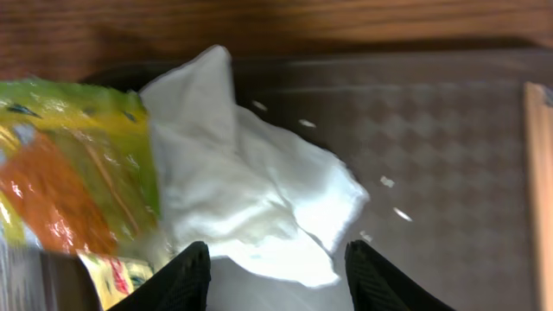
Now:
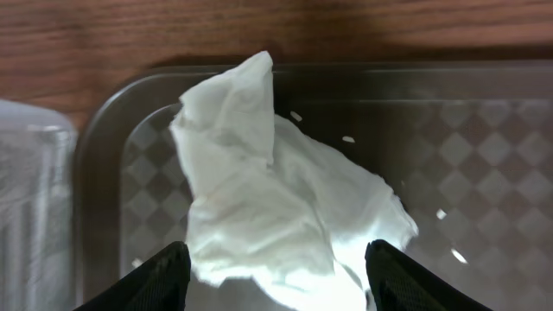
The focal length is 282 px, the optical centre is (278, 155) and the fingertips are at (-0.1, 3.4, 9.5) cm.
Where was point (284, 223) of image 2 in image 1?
[253, 204]
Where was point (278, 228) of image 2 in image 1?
[248, 209]
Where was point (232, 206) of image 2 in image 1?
[203, 192]
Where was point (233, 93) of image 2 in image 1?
[195, 86]
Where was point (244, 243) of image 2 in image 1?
[218, 226]
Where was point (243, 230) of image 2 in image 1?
[216, 214]
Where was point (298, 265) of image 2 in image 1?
[268, 238]
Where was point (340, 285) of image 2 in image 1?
[306, 251]
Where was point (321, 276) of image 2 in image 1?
[290, 244]
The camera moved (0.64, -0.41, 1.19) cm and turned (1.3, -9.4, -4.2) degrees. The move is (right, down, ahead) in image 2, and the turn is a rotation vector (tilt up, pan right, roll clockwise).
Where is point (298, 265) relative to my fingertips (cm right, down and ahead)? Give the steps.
In image 1: (268, 238)
Lens distortion: small
Corrected for the turn = (268, 238) rotated by (-1.3, 9.4, 4.2) degrees = (308, 246)
Disparity in y = 246 - 265 = -19 px
Pixels from centre = 246 - 155 = 91 px
Depth = (focal length · move down - pixels from centre · move ahead) / disparity = (282 · (-0.41) - 91 · 1.19) / (-19) = (-115.62 - 108.29) / (-19) = -223.91 / (-19) = 11.8 cm
Right of the camera = (x - centre x) · depth / focal length = (298 - 278) · 11.8 / 282 = 0.8 cm
Down from the camera = (y - centre y) · depth / focal length = (265 - 155) · 11.8 / 282 = 4.6 cm
From the fingertips = (right, down, depth) - fingertips = (0.8, 4.6, 11.8) - (-0.1, 3.4, 9.5) = (0.9, 1.2, 2.3) cm
Would closing now pinch that exact spot? no
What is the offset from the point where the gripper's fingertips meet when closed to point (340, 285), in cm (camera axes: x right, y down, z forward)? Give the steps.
In image 1: (306, 251)
Lens distortion: small, but the point shifts too little to triangulate reliably
Depth by eye ≈ 12.1 cm
Right of the camera = (x - centre x) · depth / focal length = (340 - 278) · 12.1 / 282 = 2.7 cm
Down from the camera = (y - centre y) · depth / focal length = (285 - 155) · 12.1 / 282 = 5.6 cm
From the fingertips = (right, down, depth) - fingertips = (2.7, 5.6, 12.1) - (-0.1, 3.4, 9.5) = (2.8, 2.2, 2.6) cm
Would closing now pinch that exact spot? no
